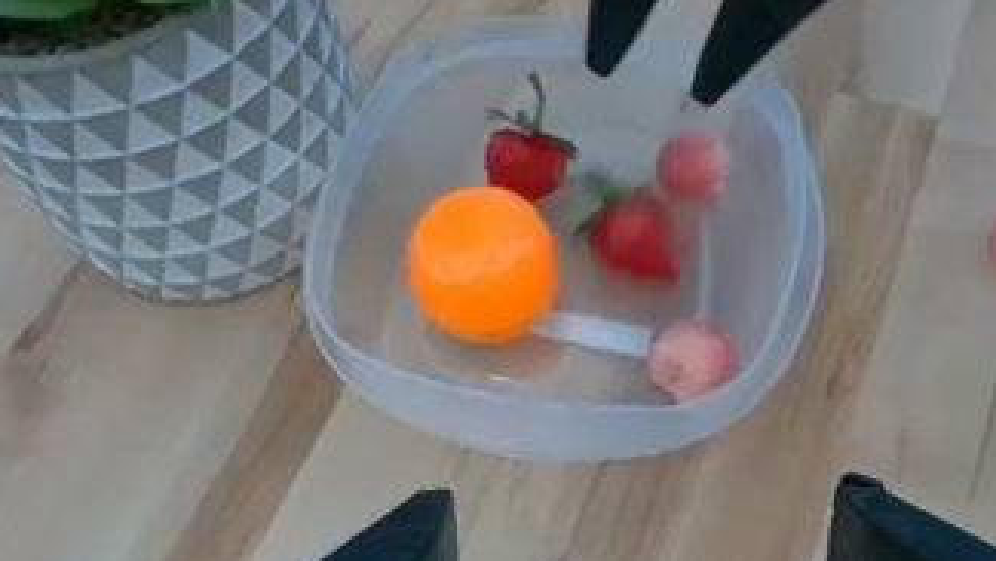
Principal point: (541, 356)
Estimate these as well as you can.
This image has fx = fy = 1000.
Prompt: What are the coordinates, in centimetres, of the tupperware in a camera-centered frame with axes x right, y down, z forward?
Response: (7.9, -4.1, 38.1)

